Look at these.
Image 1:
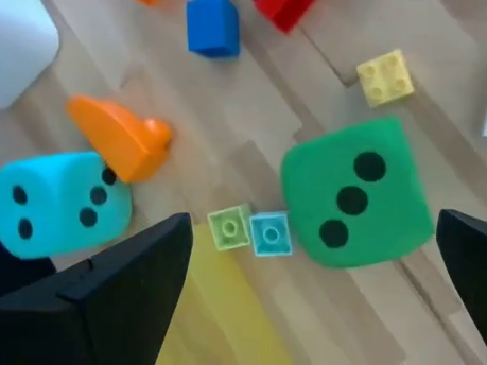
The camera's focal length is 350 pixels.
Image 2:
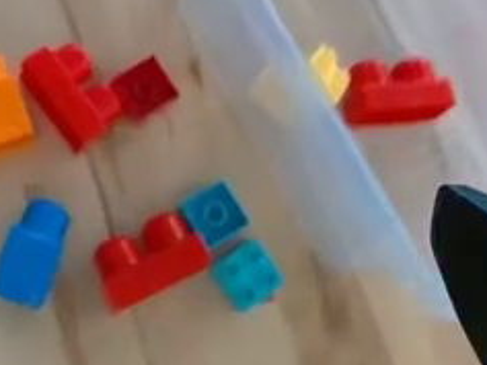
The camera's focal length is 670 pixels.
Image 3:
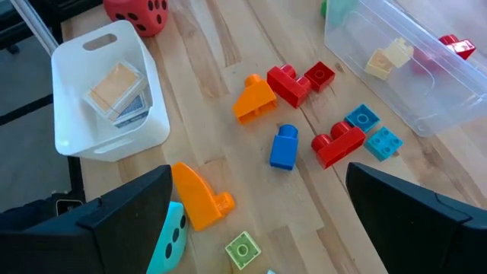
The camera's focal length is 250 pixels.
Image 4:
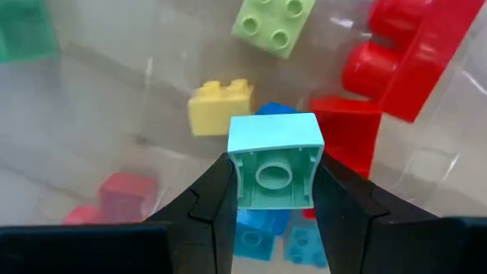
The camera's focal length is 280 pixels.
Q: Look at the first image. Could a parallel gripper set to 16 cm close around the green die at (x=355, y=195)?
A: yes
